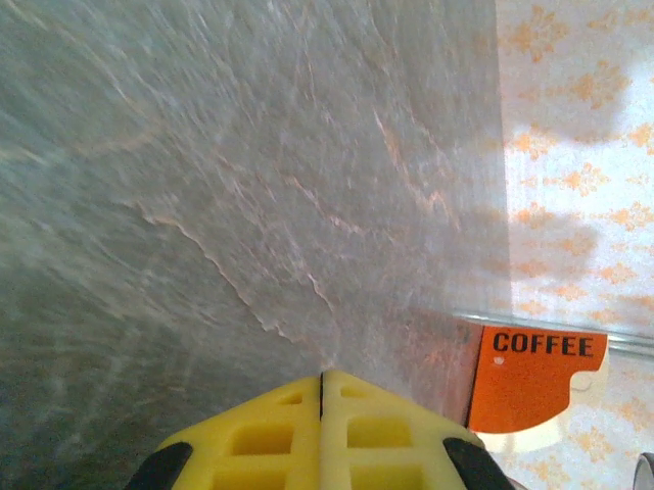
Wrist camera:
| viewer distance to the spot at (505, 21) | 41 cm |
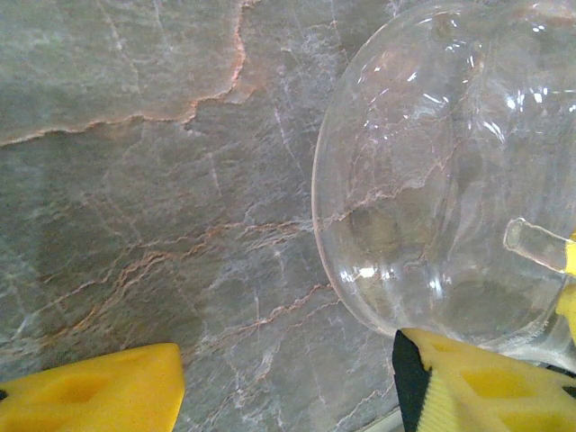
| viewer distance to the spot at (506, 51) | 16 cm |
